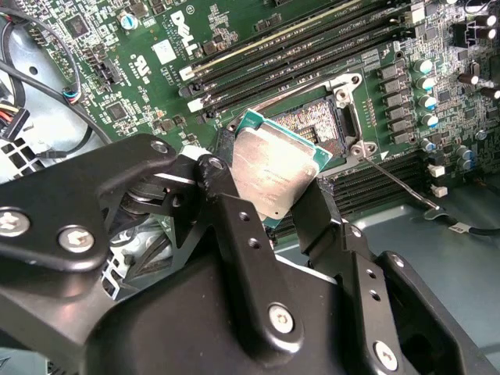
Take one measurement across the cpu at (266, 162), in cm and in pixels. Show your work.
Physical size: about 4.1 cm
Endpoints: (234, 136), (303, 192)
Size in pixels = sqrt((303 - 234)^2 + (192 - 136)^2) = 89 px
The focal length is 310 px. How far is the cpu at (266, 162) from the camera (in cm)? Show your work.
Depth = focal length * physical size / size in pixels = 310 * 4.1 / 89 = 14.3 cm
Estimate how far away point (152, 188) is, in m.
0.107
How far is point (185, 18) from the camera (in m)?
0.198
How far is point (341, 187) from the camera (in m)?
0.259
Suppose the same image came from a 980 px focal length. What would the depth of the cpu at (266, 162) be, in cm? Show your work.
Depth = focal length * physical size / size in pixels = 980 * 4.1 / 89 = 45.1 cm
